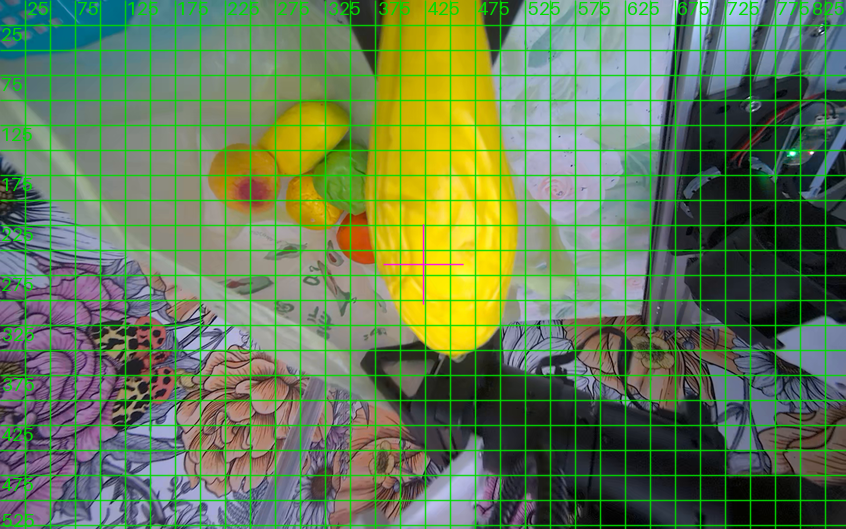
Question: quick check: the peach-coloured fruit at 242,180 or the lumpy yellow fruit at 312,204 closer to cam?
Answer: peach-coloured fruit

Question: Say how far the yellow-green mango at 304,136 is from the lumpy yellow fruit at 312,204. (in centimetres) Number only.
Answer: 8.1

